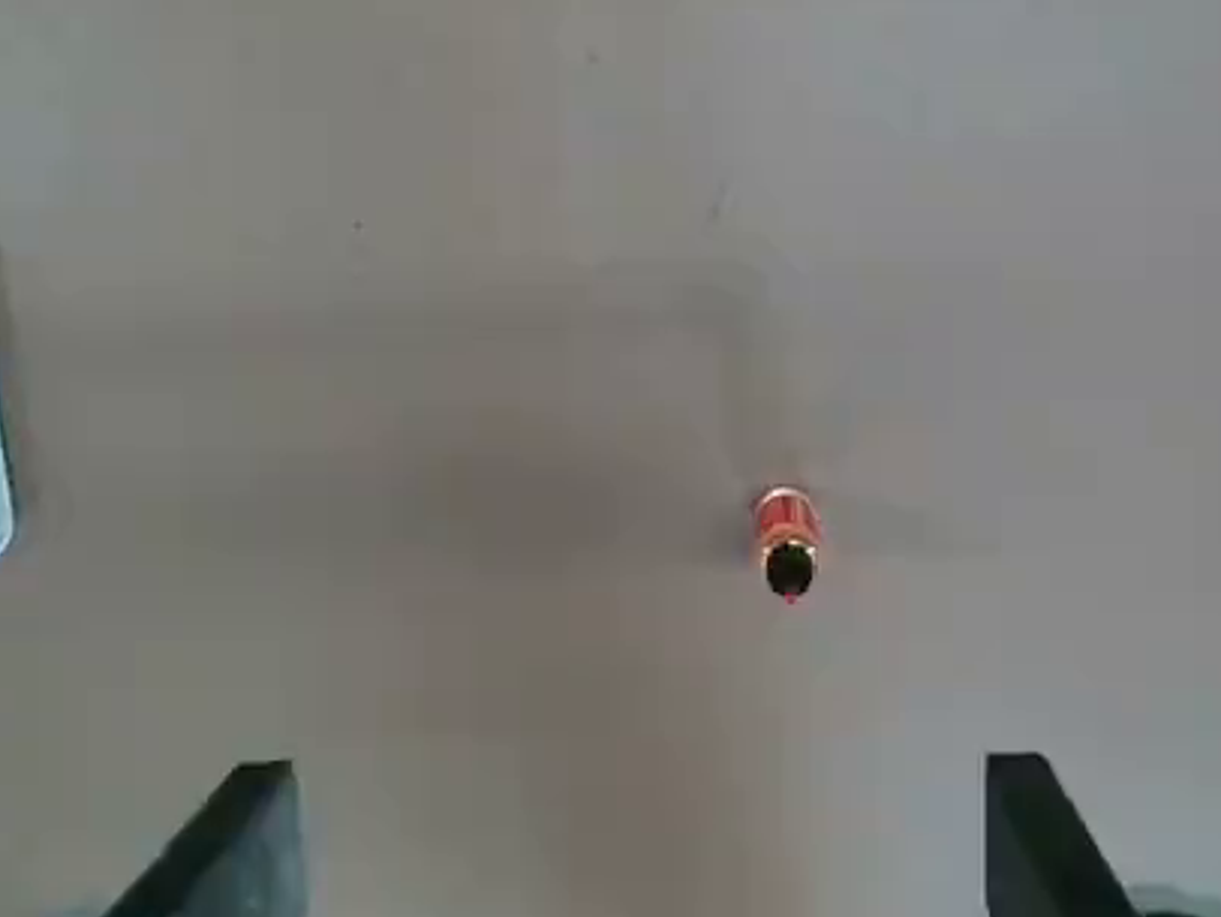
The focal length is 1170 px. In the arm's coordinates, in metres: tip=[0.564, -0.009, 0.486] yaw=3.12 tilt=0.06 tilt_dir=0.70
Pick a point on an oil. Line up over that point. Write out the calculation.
Oil: pixel (786, 548)
Going straight down, the gripper lands at: (741, 321)
Offset right in the picture ≈ 0.023 m
Offset up in the picture ≈ -0.106 m
Picture right, in the arm's axes = (cos(yaw), sin(yaw)) = (cos(3.12), sin(3.12)) = (-1.000, 0.022)
Picture up, in the arm's axes = (-sin(yaw), cos(yaw)) = (-0.022, -1.000)
Move = offset right × picture right + offset up × picture up = 0.023 × (-1.000, 0.022) + (-0.106) × (-0.022, -1.000) = (-0.021, 0.107) m
New position = tip + move = (0.564, -0.009) + (-0.021, 0.107) = (0.543, 0.098) m
Distance to move = √((-0.021)² + 0.107²) = 0.109 m
Lined up before the move (within 0.02 m)? 0.109 ≥ 0.02, so no
